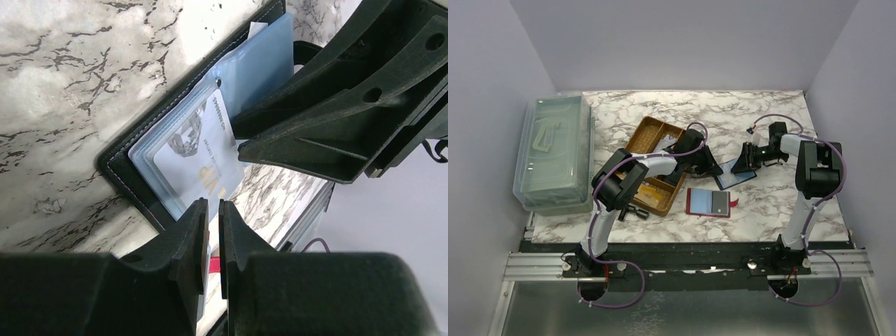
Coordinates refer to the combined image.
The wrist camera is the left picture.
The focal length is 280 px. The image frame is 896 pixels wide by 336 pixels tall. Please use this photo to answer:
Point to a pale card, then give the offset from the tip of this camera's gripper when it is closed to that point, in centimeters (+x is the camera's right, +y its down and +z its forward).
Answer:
(199, 157), offset (-0.9, -2.7, 1.0)

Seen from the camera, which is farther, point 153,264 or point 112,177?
point 112,177

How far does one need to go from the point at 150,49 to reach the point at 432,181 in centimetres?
56.3

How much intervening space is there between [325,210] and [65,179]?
0.650 meters

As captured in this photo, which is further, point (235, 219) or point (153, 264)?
point (235, 219)

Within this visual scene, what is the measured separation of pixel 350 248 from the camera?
68.2 centimetres

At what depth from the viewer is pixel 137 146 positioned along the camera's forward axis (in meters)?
0.126

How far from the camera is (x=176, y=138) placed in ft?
0.451

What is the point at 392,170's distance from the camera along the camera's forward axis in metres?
0.532

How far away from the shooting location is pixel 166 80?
0.438ft

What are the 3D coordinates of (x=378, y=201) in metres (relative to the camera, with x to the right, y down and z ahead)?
(0.324, 0.063, 0.578)

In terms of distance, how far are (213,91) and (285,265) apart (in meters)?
0.127

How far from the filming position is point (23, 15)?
0.265 feet

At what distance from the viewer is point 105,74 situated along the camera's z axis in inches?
4.24

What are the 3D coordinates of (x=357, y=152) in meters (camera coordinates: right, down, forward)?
(0.082, -0.012, 0.170)

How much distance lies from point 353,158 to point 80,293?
18.3 cm

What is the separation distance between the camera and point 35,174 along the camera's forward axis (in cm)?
10.0

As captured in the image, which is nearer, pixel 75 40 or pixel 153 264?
pixel 153 264
